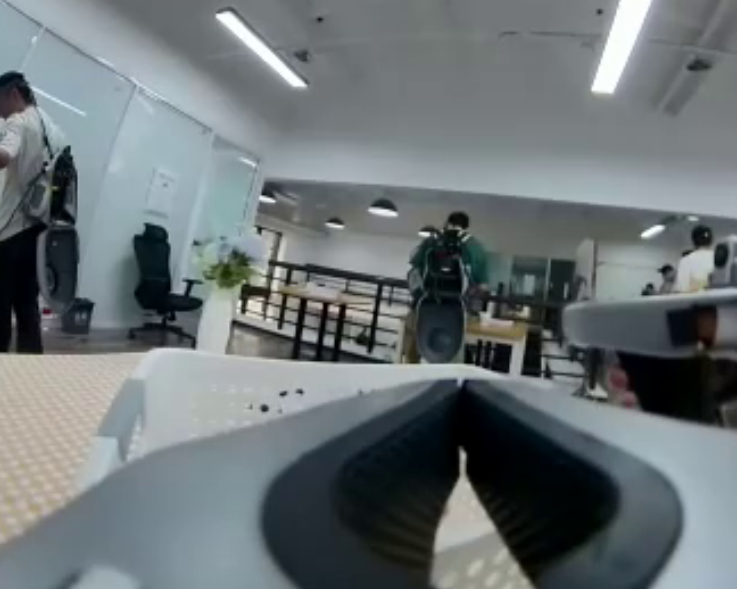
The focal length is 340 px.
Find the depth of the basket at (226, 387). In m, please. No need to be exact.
0.3 metres

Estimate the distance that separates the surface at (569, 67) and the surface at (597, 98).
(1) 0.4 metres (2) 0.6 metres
(2)

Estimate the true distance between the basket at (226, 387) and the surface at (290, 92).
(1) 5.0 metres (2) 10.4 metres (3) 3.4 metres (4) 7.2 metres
(1)

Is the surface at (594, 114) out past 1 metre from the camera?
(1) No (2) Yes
(2)

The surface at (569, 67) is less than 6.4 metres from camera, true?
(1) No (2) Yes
(2)

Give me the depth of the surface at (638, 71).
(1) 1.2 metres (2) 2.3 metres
(2)

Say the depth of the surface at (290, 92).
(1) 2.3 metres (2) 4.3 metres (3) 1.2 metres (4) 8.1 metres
(2)

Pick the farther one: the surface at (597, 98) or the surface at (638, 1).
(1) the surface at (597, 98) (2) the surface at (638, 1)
(1)

